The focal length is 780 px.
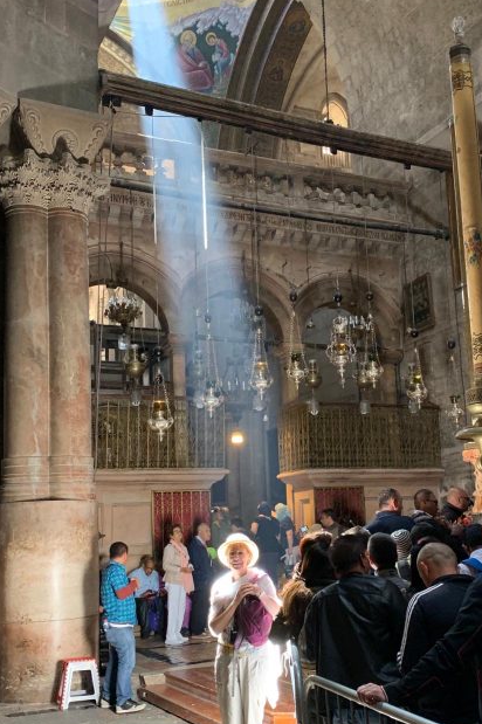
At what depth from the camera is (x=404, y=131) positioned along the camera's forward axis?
50.7 feet

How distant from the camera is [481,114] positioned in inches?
533

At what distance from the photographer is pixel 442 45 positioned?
47.0 feet

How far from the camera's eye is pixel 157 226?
1379cm

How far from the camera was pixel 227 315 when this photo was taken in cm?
1772

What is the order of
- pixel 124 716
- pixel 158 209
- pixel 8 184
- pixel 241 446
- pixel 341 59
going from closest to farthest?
pixel 124 716 → pixel 8 184 → pixel 158 209 → pixel 341 59 → pixel 241 446

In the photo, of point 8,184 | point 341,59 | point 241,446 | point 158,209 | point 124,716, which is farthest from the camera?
point 241,446

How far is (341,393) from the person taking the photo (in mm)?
19744

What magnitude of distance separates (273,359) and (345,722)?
14292mm

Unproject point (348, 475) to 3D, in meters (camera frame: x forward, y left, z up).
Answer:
(14.59, -2.00, -2.12)

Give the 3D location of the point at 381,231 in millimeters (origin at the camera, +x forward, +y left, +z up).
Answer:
(15450, -2759, 2564)

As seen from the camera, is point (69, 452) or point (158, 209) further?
point (158, 209)

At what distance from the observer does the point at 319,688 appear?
3.47 m

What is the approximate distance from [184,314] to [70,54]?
22.1ft

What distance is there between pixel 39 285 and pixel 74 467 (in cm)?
170

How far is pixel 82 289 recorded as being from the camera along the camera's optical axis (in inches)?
291

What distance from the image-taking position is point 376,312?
15.8 m

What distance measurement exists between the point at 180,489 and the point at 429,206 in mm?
7222

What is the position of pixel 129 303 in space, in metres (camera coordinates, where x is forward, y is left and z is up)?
(12.28, 1.77, 0.92)

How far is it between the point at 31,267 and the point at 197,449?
22.3 feet

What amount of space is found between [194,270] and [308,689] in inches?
438

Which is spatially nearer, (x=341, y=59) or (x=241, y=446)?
(x=341, y=59)

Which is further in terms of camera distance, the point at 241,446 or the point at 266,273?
the point at 241,446
